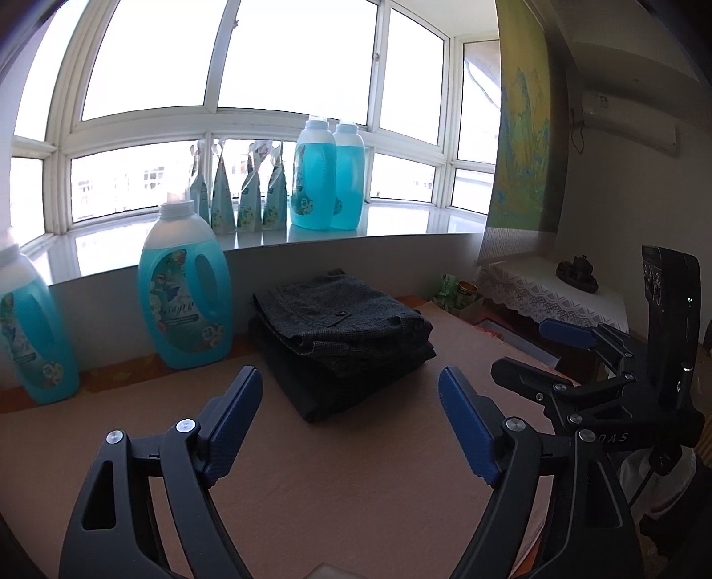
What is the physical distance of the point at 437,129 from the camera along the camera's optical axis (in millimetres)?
1644

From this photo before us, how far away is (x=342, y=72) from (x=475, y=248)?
3.849ft

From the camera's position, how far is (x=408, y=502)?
24.3cm

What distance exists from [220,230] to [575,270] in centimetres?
137.9

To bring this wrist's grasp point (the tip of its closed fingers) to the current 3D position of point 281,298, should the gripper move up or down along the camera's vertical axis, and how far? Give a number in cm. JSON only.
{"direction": "up", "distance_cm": 3.2}

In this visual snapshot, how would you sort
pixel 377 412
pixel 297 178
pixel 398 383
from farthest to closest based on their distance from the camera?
pixel 297 178
pixel 398 383
pixel 377 412

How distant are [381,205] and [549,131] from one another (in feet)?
3.830

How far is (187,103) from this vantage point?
2.583ft

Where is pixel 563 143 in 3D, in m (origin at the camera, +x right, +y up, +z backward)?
(1.531, 1.103, -1.290)

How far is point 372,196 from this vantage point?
1590 millimetres

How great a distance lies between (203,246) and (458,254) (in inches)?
31.83

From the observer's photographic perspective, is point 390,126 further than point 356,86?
Yes

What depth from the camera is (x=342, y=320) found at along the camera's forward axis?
417 millimetres

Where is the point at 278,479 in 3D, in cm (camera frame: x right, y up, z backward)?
(-8.3, -21.2, -26.2)

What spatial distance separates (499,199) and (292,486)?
1.069 meters

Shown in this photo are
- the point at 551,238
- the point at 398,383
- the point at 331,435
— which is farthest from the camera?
the point at 551,238

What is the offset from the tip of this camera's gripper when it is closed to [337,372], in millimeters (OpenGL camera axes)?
(-15, -61, -208)

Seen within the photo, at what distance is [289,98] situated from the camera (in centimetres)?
106.0

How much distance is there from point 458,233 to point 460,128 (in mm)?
1386

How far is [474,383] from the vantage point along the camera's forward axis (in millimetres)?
453

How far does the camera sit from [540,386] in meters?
0.117

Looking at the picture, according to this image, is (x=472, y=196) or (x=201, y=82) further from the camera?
(x=472, y=196)

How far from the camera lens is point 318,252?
57.3 centimetres

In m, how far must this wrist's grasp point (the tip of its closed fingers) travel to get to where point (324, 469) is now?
0.232

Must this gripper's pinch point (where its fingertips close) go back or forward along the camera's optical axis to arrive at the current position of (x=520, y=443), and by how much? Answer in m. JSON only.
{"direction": "back", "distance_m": 0.071}

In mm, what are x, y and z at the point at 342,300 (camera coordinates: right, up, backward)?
(-13, -6, -475)

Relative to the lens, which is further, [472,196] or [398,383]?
[472,196]
